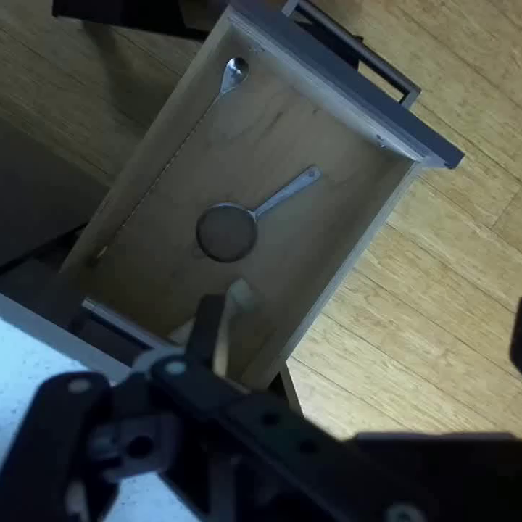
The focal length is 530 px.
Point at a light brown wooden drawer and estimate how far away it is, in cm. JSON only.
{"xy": [305, 117], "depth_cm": 67.6}
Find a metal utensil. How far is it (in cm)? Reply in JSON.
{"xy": [228, 222], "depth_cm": 68.5}
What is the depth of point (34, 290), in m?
0.462
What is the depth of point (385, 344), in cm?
158.9
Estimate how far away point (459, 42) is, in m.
1.431
